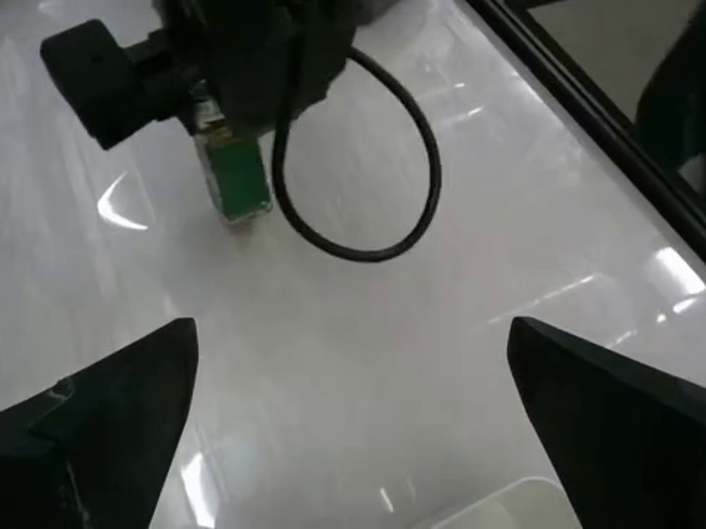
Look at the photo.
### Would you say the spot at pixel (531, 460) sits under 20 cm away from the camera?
nope

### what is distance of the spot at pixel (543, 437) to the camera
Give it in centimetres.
It's 9.6 cm away.

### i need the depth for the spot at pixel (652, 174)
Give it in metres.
About 0.486 m from the camera.

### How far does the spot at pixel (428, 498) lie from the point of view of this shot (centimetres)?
Estimated at 33.9 cm.

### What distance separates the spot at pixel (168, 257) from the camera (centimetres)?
Approximately 39.3 cm.

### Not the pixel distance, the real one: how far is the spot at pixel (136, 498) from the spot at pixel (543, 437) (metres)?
I'd say 0.075 m.

